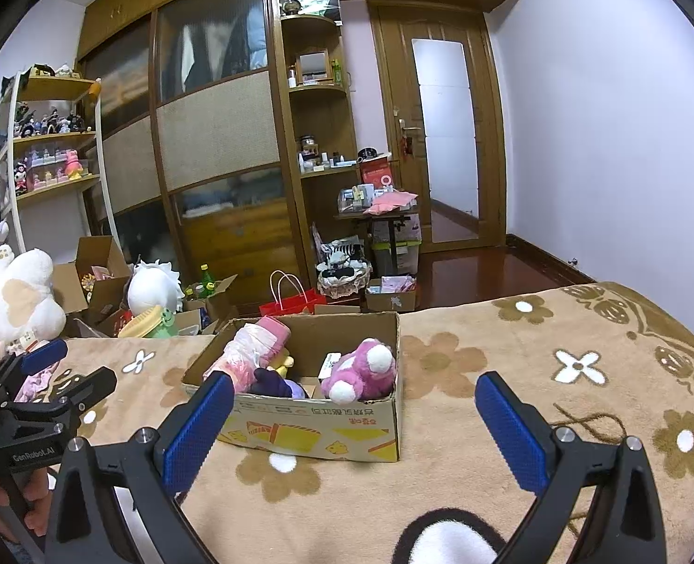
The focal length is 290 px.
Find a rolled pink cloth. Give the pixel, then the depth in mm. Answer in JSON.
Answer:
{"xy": [251, 350], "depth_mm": 310}

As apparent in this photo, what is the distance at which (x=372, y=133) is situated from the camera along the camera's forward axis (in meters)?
1.732

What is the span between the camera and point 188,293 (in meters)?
1.161

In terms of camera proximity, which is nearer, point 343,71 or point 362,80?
point 343,71

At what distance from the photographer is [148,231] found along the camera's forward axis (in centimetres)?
142.3

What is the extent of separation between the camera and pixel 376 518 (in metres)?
0.207

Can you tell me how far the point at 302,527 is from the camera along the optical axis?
204mm

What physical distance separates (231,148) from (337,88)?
0.593 meters

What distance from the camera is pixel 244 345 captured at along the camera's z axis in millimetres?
313

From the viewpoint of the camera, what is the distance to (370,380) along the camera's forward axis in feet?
0.735

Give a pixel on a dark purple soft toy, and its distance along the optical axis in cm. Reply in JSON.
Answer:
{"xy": [275, 382], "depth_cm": 28.4}

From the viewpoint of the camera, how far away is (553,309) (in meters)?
0.445

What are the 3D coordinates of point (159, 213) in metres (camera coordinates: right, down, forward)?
(-1.076, -0.398, 1.362)

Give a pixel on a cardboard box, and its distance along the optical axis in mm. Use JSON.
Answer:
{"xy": [310, 429], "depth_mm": 256}

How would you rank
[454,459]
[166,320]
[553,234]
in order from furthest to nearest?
1. [553,234]
2. [166,320]
3. [454,459]

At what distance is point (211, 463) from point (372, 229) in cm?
153.0

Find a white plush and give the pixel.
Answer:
[16, 299]

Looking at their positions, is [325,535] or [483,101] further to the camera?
[483,101]

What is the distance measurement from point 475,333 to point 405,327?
0.414 feet

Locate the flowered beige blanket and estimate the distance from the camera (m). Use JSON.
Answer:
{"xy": [450, 448], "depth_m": 0.266}

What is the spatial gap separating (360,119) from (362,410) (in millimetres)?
1882

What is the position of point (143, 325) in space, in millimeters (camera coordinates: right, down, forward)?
(-630, 128, 719)
